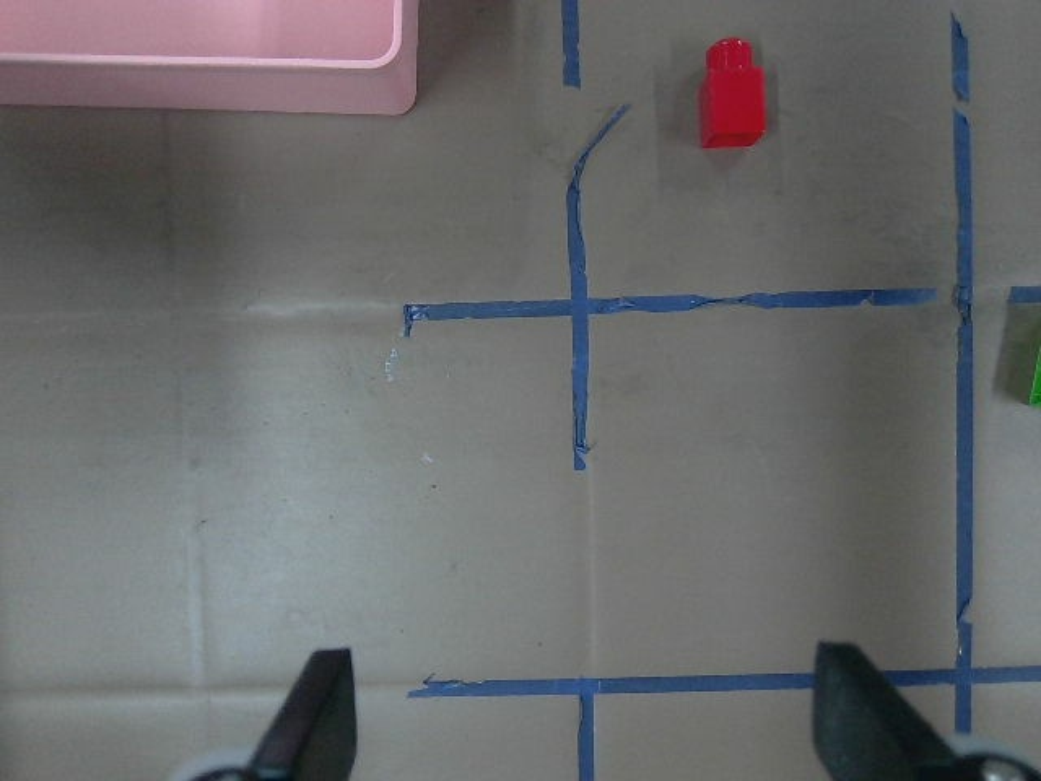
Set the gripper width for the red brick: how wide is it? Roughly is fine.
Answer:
It's about 0.04 m across.
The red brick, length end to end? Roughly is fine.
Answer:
Probably 0.06 m.
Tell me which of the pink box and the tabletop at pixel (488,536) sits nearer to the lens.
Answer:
The pink box is the nearer one.
